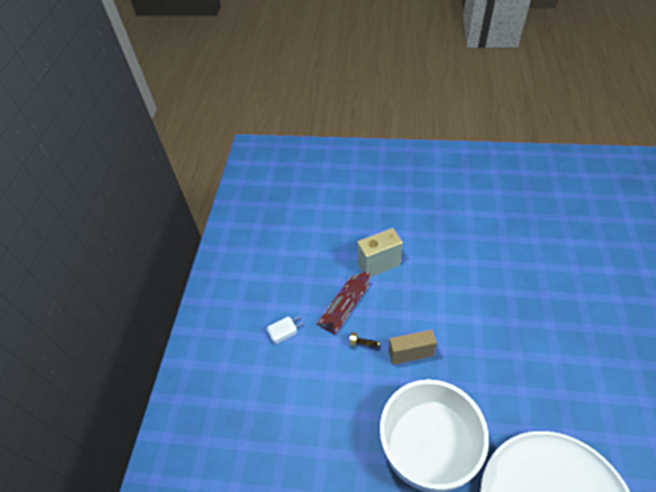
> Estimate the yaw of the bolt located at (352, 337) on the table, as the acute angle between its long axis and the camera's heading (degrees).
73
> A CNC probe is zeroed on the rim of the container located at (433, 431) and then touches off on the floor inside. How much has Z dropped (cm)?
5
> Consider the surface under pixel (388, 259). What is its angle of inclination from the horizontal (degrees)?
90
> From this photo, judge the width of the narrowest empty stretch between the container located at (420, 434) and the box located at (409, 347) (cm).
5
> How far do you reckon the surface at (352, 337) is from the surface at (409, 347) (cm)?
9
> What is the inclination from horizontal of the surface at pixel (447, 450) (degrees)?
0
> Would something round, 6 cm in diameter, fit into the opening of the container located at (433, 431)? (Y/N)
Y.
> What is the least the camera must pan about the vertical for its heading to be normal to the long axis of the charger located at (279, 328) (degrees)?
28
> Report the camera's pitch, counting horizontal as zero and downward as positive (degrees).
53
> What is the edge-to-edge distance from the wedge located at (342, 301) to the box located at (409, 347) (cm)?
8
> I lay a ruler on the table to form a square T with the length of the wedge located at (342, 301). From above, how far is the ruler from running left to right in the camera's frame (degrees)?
37
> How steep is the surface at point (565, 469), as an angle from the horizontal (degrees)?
1
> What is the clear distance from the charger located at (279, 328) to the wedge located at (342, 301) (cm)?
2
